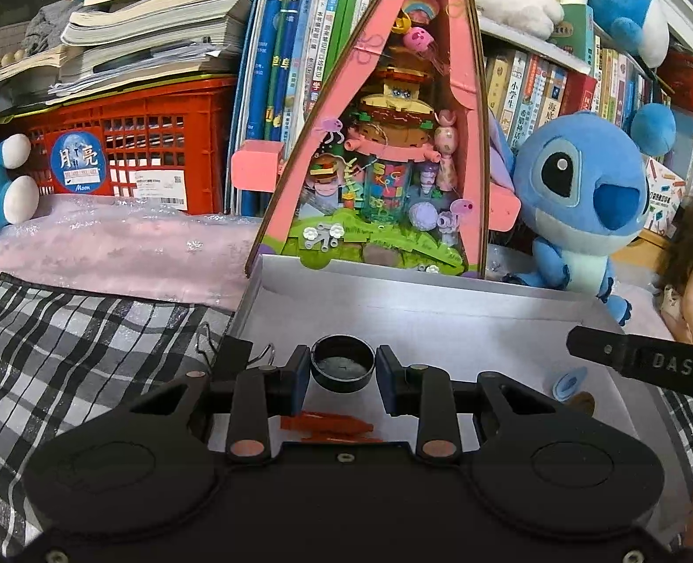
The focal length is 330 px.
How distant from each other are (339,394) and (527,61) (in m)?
0.353

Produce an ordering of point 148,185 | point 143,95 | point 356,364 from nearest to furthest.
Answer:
point 356,364 → point 143,95 → point 148,185

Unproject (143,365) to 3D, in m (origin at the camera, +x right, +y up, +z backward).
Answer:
(-0.114, -0.048, -0.155)

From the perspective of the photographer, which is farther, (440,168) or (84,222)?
(84,222)

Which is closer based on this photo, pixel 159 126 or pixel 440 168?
pixel 440 168

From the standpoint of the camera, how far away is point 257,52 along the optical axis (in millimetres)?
225

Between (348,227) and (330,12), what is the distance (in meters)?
0.191

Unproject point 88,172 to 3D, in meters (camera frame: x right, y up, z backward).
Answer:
(-0.289, 0.120, -0.266)

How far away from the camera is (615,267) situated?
0.322 metres

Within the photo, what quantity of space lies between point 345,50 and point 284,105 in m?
0.131

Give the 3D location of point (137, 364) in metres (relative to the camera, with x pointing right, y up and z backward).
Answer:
(-0.119, -0.048, -0.155)

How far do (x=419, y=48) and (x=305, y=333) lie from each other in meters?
0.182

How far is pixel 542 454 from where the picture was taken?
0.051 metres

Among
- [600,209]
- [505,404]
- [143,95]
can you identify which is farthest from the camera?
[143,95]

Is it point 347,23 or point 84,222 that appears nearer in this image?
point 347,23

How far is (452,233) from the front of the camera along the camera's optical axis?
0.217 meters

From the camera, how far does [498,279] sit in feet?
0.913

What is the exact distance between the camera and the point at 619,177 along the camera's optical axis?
0.560ft

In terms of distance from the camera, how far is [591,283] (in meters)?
0.238

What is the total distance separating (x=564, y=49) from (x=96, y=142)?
0.538 metres

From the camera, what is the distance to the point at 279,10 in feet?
0.657

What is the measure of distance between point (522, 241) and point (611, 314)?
13.6 centimetres

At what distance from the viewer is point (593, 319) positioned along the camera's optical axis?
0.238 metres
